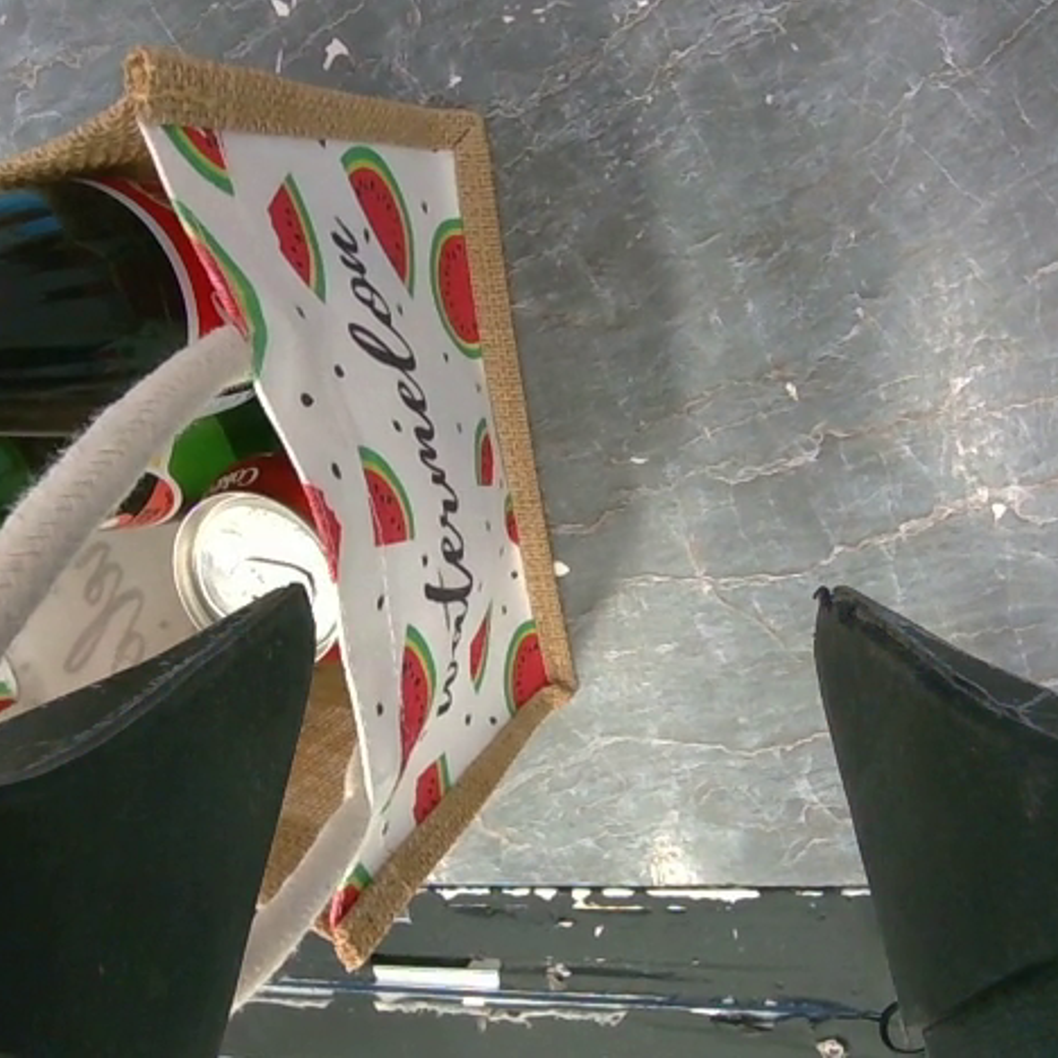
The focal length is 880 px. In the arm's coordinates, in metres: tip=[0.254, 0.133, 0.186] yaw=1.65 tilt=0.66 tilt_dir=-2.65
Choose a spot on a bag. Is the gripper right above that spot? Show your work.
Bag: at (374, 310)
Spot straight below the gripper: (713, 430)
Gap right in the picture ≈ -0.081 m
Gap up in the picture ≈ 0.044 m
Picture right, in the arm's axes = (cos(yaw), sin(yaw)) = (cos(1.65), sin(1.65)) = (-0.079, 0.997)
Picture up, in the arm's axes = (-sin(yaw), cos(yaw)) = (-0.997, -0.079)
Move = gap right · picture right + gap up · picture up = -0.081 · (-0.079, 0.997) + 0.044 · (-0.997, -0.079) = (-0.037, -0.084) m
Goal = tip + move = (0.254, 0.133) + (-0.037, -0.084) = (0.217, 0.049) m
Distance to move = √((-0.037)² + (-0.084)²) = 0.092 m
Lined up (within 0.02 m)? 0.092 ≥ 0.02, so no
